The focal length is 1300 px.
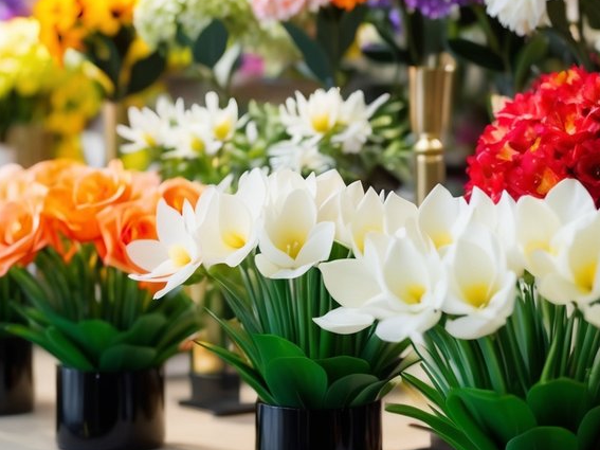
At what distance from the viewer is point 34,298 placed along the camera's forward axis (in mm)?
1576

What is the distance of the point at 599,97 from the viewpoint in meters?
1.13

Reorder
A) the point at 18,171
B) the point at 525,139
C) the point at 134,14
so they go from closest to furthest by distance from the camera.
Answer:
the point at 525,139 < the point at 18,171 < the point at 134,14

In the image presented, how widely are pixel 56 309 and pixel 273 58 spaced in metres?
0.92

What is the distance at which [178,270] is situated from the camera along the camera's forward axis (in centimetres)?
119

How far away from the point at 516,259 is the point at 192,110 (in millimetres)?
1142

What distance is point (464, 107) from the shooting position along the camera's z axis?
24.2ft

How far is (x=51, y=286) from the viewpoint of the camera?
1.57 m

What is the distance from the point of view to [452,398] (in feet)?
3.20

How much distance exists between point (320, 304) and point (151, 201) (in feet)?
1.18

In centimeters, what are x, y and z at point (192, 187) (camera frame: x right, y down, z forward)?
(-12, -4, 151)

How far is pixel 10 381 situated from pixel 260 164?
0.49 meters

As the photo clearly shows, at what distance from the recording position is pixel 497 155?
3.80 ft

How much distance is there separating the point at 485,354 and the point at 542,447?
0.26 feet

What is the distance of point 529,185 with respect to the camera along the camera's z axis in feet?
3.69

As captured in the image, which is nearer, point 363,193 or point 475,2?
point 363,193

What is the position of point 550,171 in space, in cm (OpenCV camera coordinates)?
(21, -5, 111)

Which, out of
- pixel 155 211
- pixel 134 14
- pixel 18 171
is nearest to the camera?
pixel 155 211

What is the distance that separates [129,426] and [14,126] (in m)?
1.46

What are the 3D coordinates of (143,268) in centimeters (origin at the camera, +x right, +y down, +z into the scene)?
(-16, 4, 130)

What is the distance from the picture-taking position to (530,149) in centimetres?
113

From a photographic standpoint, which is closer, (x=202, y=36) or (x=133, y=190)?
(x=133, y=190)

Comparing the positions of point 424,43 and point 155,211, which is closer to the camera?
point 155,211
